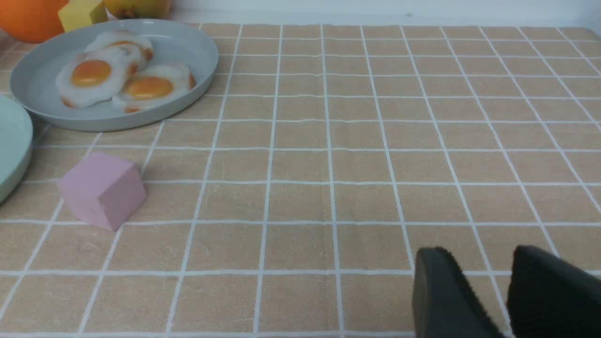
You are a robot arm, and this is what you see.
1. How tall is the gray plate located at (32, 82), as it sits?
About 19 millimeters.
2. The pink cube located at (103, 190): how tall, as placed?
About 34 millimeters.
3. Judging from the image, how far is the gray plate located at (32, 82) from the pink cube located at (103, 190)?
About 212 millimeters.
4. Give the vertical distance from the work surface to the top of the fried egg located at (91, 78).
About 24 millimeters.
